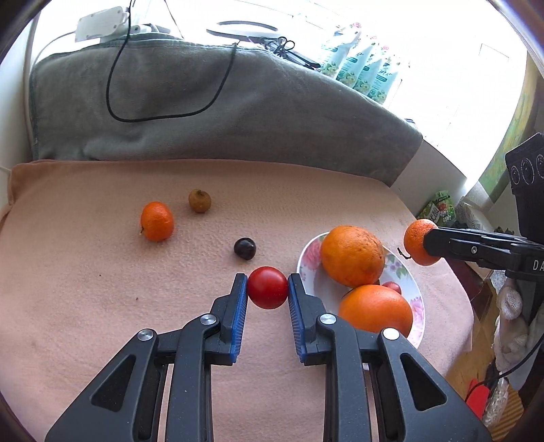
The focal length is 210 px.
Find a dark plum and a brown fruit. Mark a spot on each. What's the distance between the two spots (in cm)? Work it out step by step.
Dark plum: pixel (245, 248), depth ≈ 21.6 cm
Brown fruit: pixel (200, 201), depth ≈ 23.6 cm
Offset in the image plane ≈ 7.7 cm
Depth offset = 23.6 - 21.6 = 2.0 cm
Straight-line distance = √(offset in the image plane² + depth offset²) = √(7.7² + 2.0²) = 8.0 cm
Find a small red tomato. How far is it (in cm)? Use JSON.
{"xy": [267, 287], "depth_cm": 11.0}
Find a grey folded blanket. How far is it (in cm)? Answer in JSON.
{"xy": [221, 108], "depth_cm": 24.8}
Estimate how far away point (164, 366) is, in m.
0.062
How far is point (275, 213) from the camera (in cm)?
29.1
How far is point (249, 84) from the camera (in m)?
0.238
